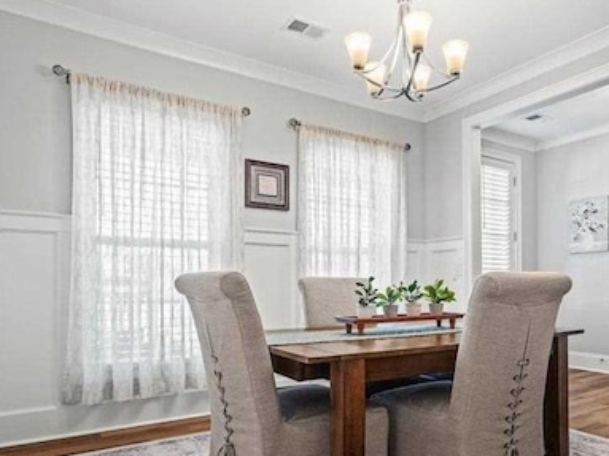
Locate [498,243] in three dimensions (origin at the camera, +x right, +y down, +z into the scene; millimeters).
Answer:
(2187, 180, 5389)

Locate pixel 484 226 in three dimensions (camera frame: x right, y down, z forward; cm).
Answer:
(199, -1, 532)

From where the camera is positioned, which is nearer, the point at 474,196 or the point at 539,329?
the point at 539,329

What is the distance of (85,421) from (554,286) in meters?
2.88

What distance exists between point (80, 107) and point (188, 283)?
2.00m

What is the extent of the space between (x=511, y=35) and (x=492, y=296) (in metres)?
2.46

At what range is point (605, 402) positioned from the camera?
352 cm

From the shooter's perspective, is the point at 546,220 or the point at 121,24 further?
the point at 546,220

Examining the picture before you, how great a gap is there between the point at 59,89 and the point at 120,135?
42 centimetres

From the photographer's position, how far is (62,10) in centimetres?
332

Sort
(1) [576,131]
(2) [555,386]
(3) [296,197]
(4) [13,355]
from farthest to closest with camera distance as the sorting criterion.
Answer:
(1) [576,131] > (3) [296,197] > (4) [13,355] > (2) [555,386]

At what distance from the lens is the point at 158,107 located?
3.53 m

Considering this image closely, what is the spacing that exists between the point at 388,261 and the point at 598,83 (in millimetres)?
2087

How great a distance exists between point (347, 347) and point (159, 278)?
1971 millimetres

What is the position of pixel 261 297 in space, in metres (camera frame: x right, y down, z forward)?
(-0.31, 0.54, 3.80)

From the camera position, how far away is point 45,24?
3.31 meters

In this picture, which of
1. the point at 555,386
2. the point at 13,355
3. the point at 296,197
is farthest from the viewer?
the point at 296,197

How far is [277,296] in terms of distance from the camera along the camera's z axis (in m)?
3.86

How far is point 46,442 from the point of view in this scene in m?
3.01

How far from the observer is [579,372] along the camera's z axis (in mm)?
4739

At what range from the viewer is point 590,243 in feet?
16.2

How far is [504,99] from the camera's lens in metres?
3.95

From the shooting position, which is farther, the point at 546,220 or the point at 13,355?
the point at 546,220
